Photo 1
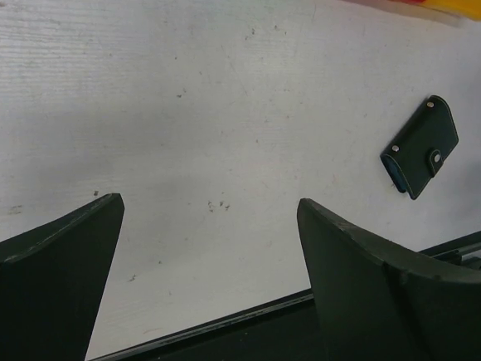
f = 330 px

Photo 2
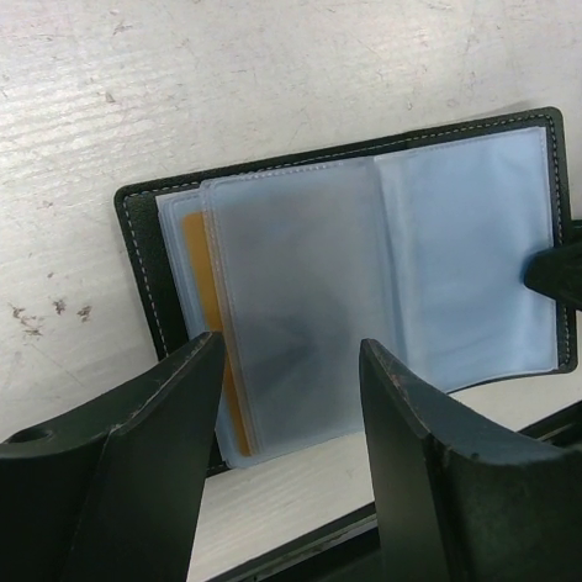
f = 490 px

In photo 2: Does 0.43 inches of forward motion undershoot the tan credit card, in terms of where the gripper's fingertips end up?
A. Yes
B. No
A.
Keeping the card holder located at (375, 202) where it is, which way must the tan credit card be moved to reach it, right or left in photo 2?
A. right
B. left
A.
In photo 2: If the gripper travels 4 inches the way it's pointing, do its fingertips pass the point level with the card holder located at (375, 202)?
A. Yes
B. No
A.
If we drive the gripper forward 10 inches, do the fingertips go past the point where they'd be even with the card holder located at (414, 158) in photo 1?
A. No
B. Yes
B.
